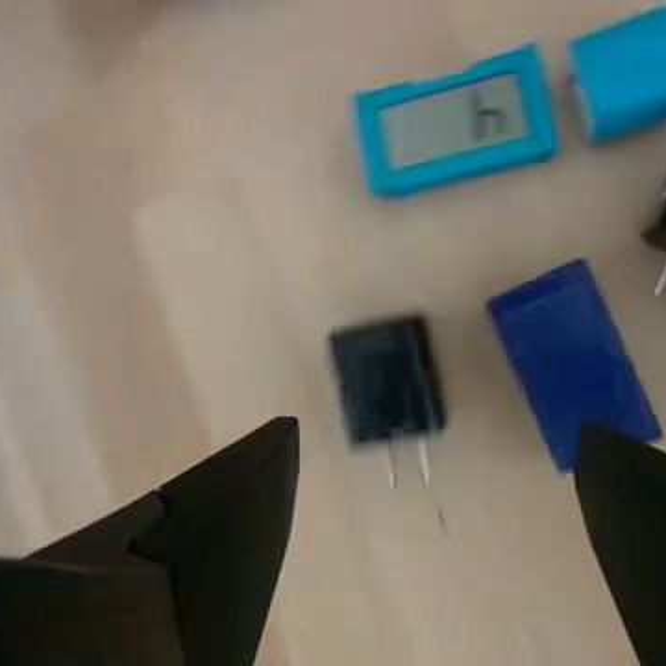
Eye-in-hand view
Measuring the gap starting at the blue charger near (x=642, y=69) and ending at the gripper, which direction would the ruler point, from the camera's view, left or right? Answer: left
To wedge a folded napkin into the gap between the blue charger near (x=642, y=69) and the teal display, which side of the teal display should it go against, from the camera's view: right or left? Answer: right
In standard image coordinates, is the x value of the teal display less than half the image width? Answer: no
